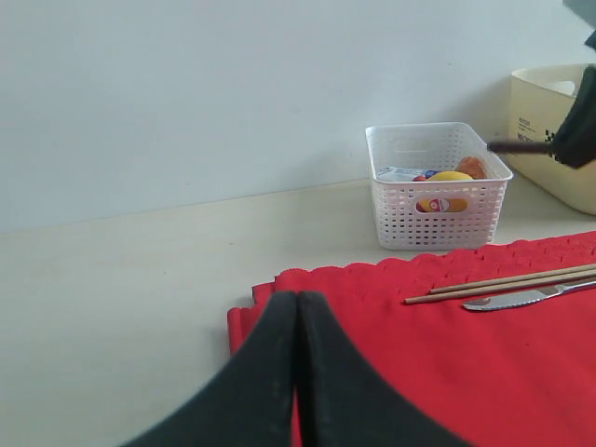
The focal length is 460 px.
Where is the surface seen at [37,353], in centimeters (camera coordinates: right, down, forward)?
(-23.8, 13.8, 42.5)

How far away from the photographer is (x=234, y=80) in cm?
62.2

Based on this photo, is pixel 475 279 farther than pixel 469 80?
No

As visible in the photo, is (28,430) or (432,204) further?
(432,204)

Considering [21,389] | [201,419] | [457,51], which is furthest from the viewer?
[457,51]

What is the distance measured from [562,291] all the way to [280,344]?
439 mm

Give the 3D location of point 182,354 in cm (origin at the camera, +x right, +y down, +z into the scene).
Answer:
(-10.1, 13.5, 41.0)

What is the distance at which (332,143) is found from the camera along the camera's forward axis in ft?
2.301

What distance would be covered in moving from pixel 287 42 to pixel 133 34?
194 millimetres

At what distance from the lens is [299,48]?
0.625 meters

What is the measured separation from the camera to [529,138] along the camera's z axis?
67.3 cm

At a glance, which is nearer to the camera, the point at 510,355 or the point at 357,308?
the point at 510,355

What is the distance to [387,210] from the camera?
51.6 cm

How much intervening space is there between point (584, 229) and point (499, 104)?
26.4cm

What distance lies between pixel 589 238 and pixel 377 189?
0.240 meters

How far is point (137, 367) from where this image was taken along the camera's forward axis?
400 millimetres

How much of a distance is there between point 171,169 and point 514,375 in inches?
19.38

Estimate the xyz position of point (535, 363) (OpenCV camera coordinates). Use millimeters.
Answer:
(186, 125, 360)

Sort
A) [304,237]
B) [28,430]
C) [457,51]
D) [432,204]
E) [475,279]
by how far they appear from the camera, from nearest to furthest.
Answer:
1. [28,430]
2. [475,279]
3. [432,204]
4. [304,237]
5. [457,51]

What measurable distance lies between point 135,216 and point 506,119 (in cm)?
60.4

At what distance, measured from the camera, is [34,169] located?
24.02 inches

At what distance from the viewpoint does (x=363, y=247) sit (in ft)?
1.807

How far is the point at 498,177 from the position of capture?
520 millimetres
